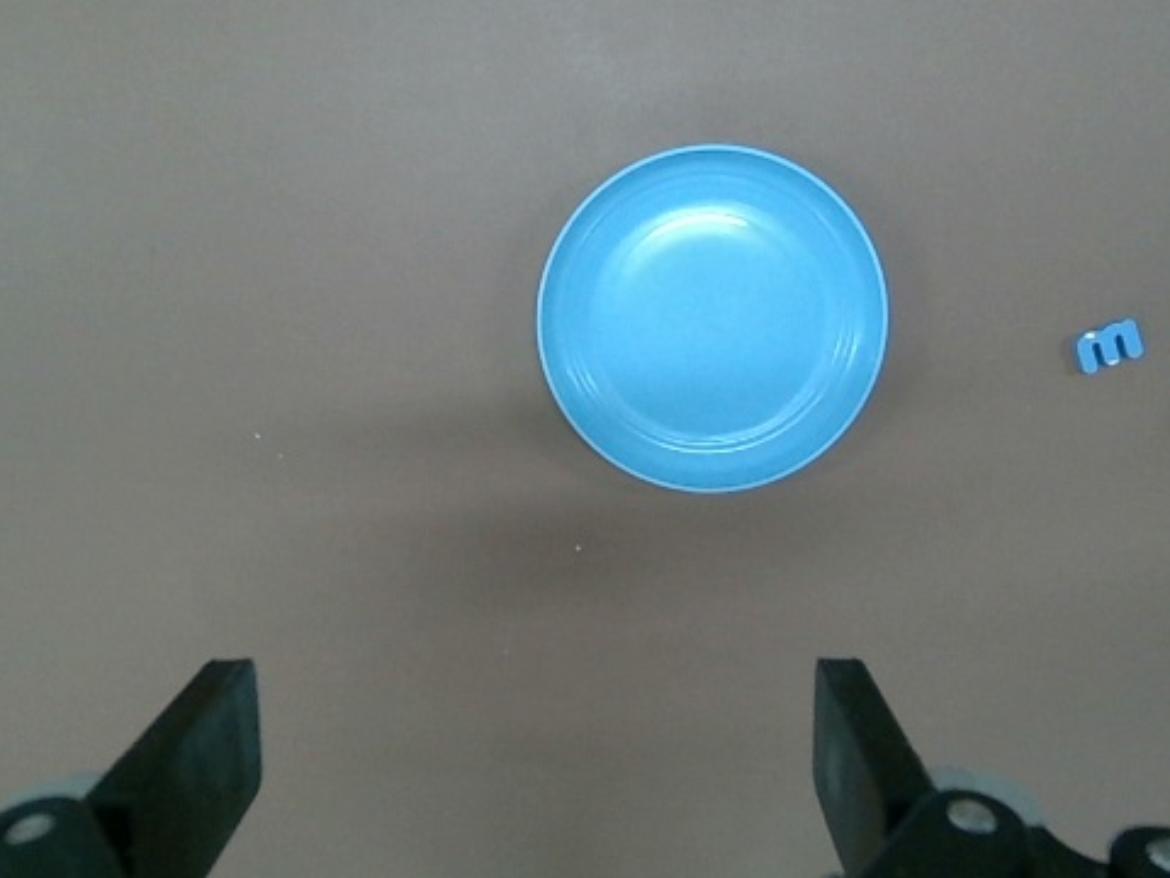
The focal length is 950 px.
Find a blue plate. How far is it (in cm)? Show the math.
Location: (713, 300)
Edge pixels: (538, 318), (886, 318)
Size in the image = 886 - 538 = 348 px
True size ≈ 19.5 cm
Distance = focal length * true size / size in the image = 950 * 19.5 / 348 = 53.2 cm
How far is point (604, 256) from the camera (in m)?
0.54
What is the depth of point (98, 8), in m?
0.54
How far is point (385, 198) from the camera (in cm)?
54.9
